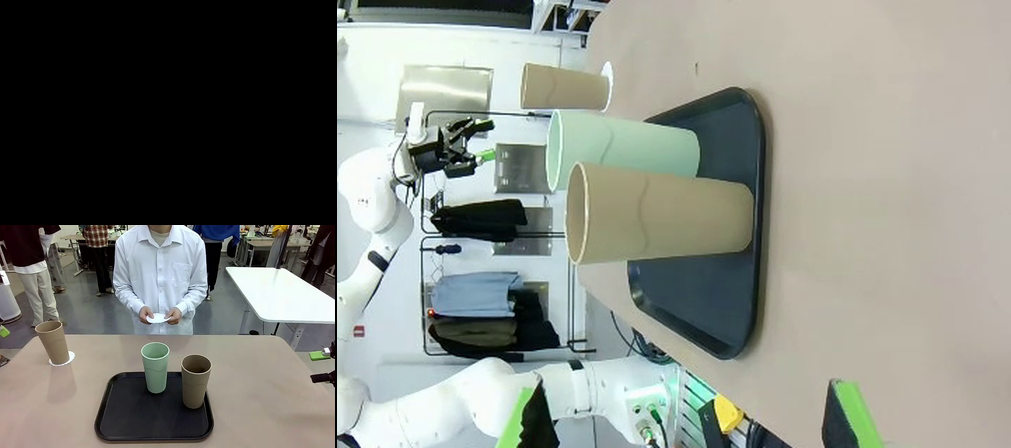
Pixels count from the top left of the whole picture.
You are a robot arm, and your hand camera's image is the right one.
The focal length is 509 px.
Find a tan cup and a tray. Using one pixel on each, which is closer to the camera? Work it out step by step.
Tan cup: at (662, 217), depth ~ 40.8 cm
Tray: at (717, 304), depth ~ 51.8 cm
Comparison: 40.8 < 51.8
Answer: tan cup
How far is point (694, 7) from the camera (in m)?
0.568
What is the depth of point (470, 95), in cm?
383.5
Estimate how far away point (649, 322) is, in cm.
69.6
